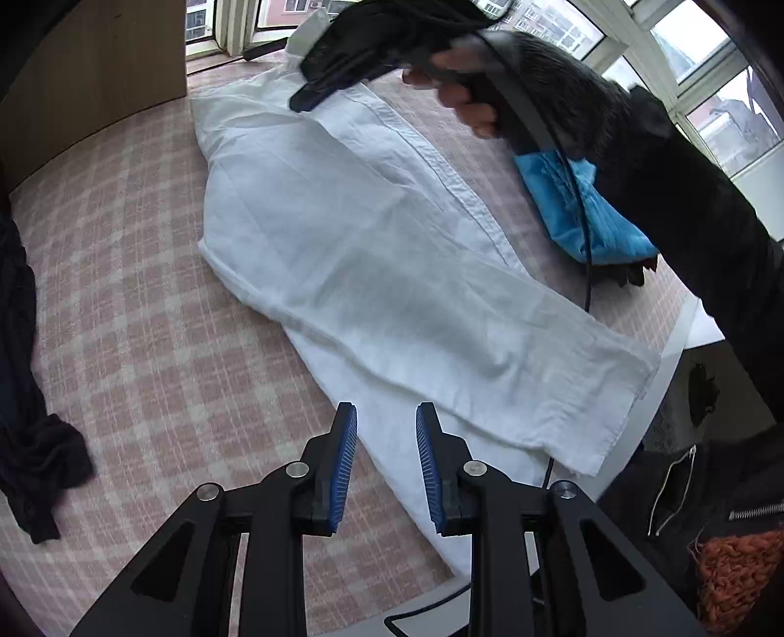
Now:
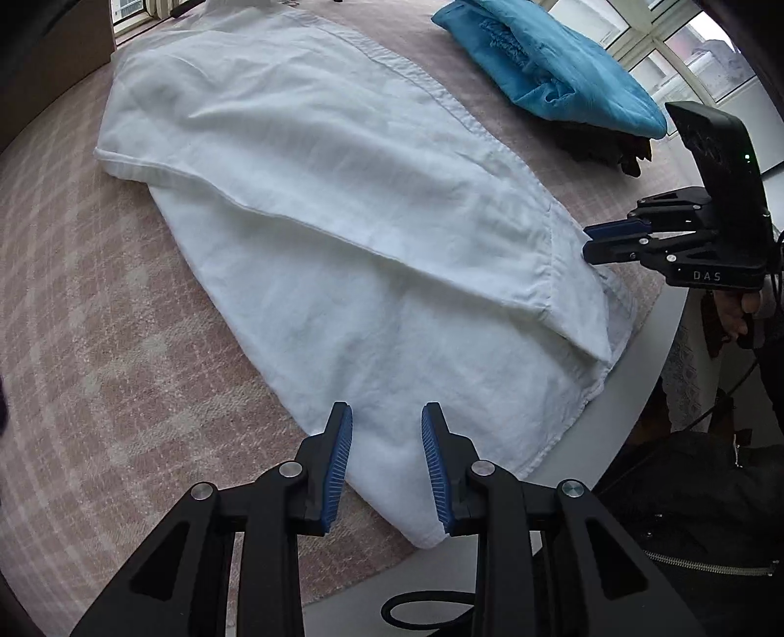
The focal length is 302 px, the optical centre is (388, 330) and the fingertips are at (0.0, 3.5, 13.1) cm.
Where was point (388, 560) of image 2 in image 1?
[430, 585]
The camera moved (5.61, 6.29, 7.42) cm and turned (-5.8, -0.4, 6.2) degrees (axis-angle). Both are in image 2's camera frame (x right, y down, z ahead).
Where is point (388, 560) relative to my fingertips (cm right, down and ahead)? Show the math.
In image 1: (430, 585)
Lens distortion: too large to triangulate
Depth ≈ 12.4 cm
Right of the camera ≈ 0.0 cm
Down from the camera ≈ 12.1 cm
Offset = (right, down, depth) - fingertips = (0.0, 12.1, 12.4) - (0.0, 3.5, 13.1) = (0.0, 8.6, -0.7) cm
Between the fingers? no
